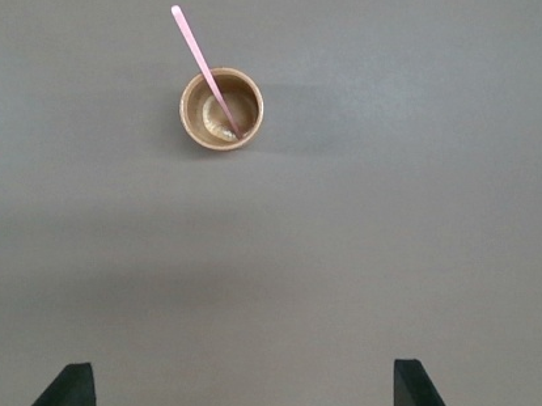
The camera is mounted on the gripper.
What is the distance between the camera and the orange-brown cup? Approximately 54.1 cm.
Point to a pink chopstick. (199, 58)
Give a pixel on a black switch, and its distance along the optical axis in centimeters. I don't see the black switch anywhere in the frame.
